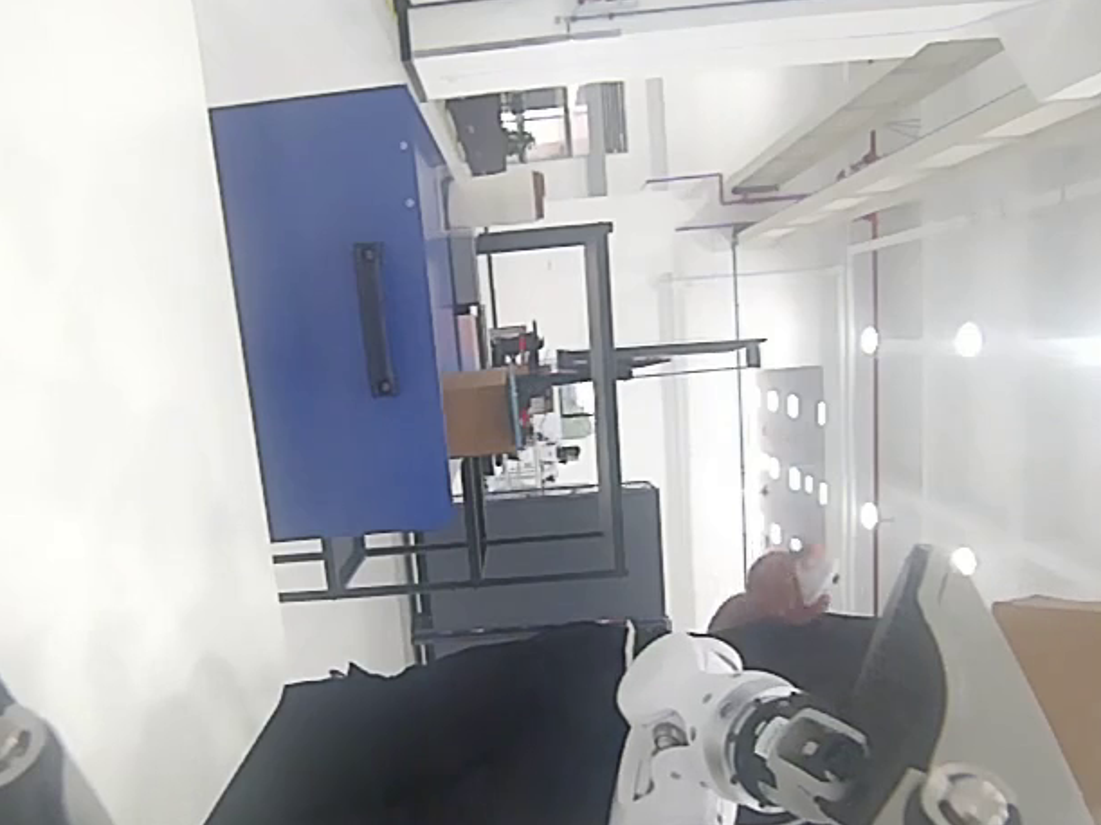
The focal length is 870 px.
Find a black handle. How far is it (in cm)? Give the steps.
Pixel: (366, 254)
Edges: (368, 243), (382, 397)
Size in the image = sqrt((382 - 368)^2 + (397 - 243)^2) = 155 px
True size ≈ 13.7 cm
Depth = focal length * true size / size in the image = 870 * 13.7 / 155 = 76.9 cm
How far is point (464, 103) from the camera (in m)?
6.918
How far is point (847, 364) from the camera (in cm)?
693.9
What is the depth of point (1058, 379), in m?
5.374
